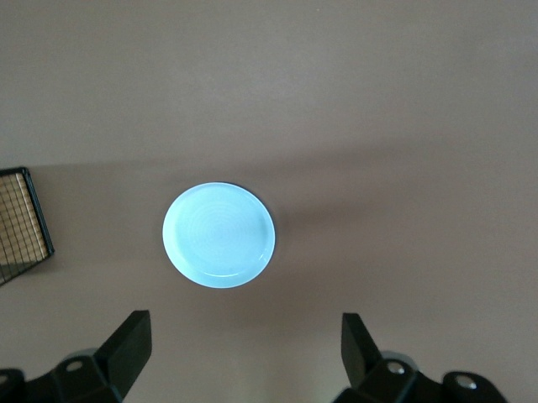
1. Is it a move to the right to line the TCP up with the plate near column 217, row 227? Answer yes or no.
no
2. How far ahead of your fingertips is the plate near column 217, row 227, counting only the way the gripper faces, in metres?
0.383
